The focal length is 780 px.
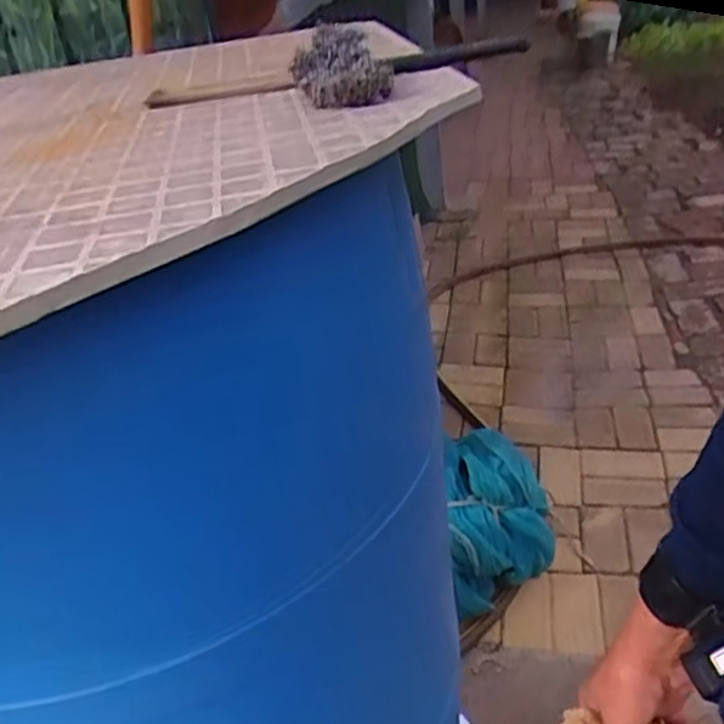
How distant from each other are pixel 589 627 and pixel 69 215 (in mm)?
1335

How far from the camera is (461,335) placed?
2328mm

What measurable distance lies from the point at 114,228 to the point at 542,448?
1618 mm

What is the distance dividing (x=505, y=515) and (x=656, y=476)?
1.546 feet

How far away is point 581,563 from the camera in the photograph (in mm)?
1575

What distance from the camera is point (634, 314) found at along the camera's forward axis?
238.6 centimetres

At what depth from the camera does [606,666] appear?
569 mm

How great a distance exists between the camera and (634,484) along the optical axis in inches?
69.15

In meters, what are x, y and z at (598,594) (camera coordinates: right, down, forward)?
(0.459, 0.452, 1.507)

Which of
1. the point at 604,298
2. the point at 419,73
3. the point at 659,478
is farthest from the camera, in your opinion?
the point at 604,298

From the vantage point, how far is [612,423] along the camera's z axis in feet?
6.38

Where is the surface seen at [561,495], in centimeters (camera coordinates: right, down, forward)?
(44.7, 29.8, 173.5)

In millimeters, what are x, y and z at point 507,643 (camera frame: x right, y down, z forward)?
(272, 526, 1451)

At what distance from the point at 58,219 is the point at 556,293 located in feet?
7.39

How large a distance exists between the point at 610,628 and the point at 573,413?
65.9 cm

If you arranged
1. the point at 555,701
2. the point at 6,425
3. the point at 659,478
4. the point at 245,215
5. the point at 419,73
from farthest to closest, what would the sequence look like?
1. the point at 659,478
2. the point at 555,701
3. the point at 419,73
4. the point at 6,425
5. the point at 245,215

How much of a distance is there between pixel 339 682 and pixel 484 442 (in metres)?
0.96

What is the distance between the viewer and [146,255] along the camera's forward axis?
1.162 ft

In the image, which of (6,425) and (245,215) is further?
(6,425)

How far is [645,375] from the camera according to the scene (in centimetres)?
209.9

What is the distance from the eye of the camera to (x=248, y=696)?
0.70 metres

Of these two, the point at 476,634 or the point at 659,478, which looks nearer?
the point at 476,634

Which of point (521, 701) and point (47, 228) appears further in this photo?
point (521, 701)
